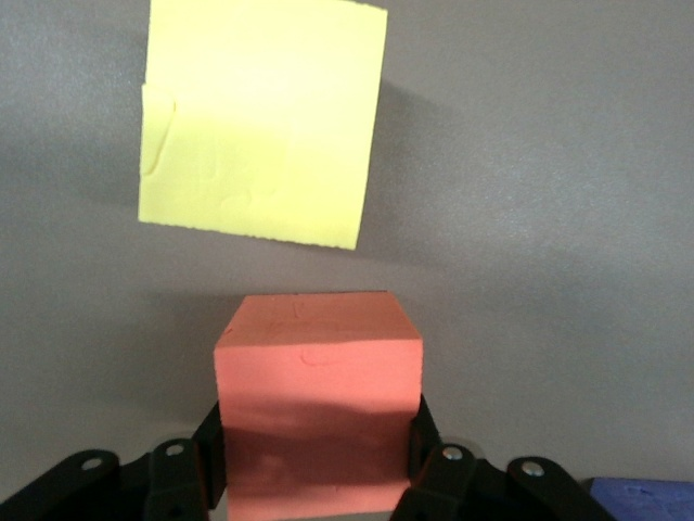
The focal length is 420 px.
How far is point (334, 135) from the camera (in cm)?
11.0
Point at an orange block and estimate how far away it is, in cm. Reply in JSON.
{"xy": [319, 371], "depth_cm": 12.8}
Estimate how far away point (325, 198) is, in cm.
11.4
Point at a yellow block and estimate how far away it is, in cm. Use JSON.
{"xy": [261, 87], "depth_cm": 10.6}
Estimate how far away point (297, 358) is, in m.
0.126
